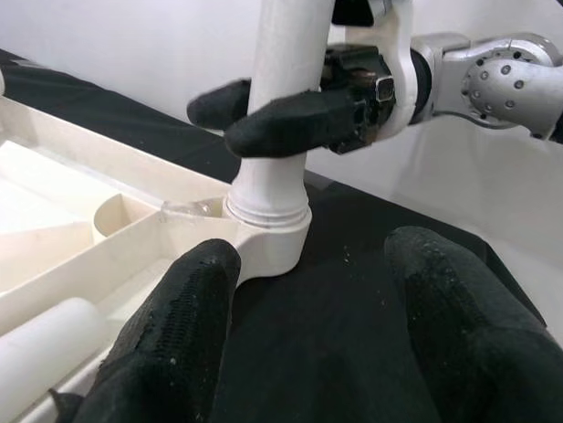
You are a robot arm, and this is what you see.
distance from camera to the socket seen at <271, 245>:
0.23 m
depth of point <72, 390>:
0.13 m
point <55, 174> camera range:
0.26 m
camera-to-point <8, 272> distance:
0.19 m
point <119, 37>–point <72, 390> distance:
0.48 m
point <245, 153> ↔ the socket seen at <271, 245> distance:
0.07 m
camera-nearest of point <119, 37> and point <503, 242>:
point <503, 242>
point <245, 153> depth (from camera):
0.18 m
